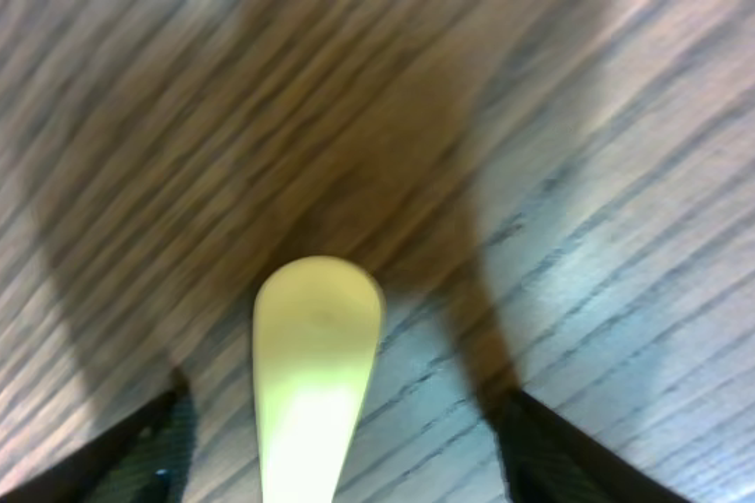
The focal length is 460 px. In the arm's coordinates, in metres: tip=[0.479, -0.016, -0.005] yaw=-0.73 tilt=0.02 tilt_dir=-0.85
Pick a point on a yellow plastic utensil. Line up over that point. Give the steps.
Yellow plastic utensil: at (316, 365)
Going straight down, the gripper lands at: (337, 416)
Offset right in the image ≈ -0.003 m
Offset up in the image ≈ 0.017 m
Image right, in the arm's axes = (cos(yaw), sin(yaw)) = (cos(-0.73), sin(-0.73)) = (0.745, -0.667)
Image up, in the arm's axes = (-sin(yaw), cos(yaw)) = (0.667, 0.745)
Move = offset right × image right + offset up × image up = -0.003 × (0.745, -0.667) + 0.017 × (0.667, 0.745) = (0.009, 0.015) m
Target = tip + move = (0.479, -0.016) + (0.009, 0.015) = (0.488, -0.001) m
Distance to move = √(0.009² + 0.015²) = 0.017 m
Lined up already (within 0.02 m)? 0.017 < 0.02, so yes
